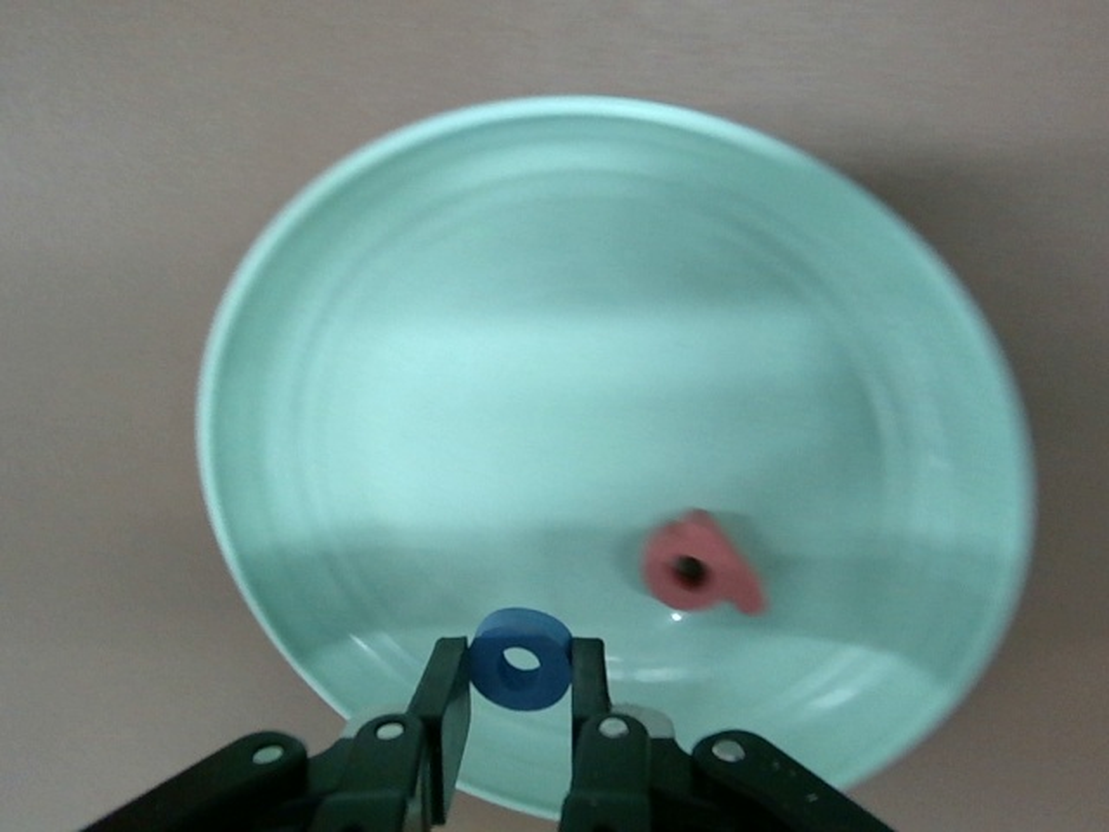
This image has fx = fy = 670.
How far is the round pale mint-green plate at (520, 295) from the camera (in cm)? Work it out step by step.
True span ~ 18.5 cm
Opposite edges: (202, 374), (1032, 482)
Span in the image = sqrt((1032 - 202)**2 + (482 - 374)**2) = 837 px
Distance from the camera = focal length * true span / span in the image = 670 * 18.5 / 837 = 14.8 cm
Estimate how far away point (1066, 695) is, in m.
0.182
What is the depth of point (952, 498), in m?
0.150
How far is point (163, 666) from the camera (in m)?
0.250
